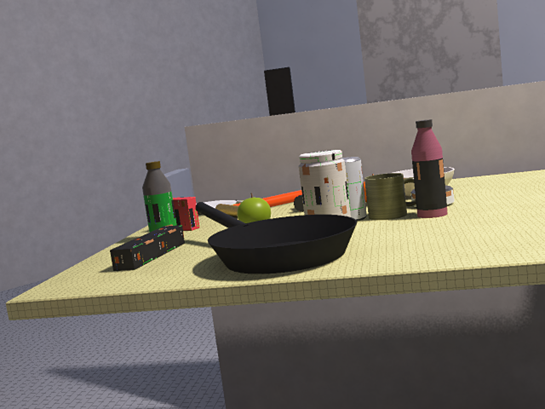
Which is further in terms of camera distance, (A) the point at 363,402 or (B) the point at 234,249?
(A) the point at 363,402

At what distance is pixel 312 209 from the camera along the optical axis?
45.89 inches

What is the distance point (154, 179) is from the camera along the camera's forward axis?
4.236 feet

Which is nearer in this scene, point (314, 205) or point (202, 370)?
point (314, 205)

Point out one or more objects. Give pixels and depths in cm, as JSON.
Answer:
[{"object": "box", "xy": [146, 248], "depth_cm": 110.0}, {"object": "mug", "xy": [387, 196], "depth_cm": 120.4}]

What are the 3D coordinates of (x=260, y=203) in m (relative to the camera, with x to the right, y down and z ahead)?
(-0.025, -0.003, 1.267)

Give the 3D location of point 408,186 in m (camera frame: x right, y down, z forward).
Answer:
(0.302, -0.041, 1.401)

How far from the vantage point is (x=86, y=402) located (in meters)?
2.305

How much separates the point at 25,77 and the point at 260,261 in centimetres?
389.6

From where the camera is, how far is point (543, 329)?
1.807m

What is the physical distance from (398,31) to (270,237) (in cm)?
148.2

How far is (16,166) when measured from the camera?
4.278 metres

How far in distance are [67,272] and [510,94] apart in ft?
4.099

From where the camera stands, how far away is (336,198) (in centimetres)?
115.5

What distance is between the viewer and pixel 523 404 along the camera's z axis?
6.084ft

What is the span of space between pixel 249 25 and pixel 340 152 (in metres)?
4.684

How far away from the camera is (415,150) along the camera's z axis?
46.04 inches

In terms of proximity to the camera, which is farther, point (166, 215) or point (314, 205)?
point (166, 215)
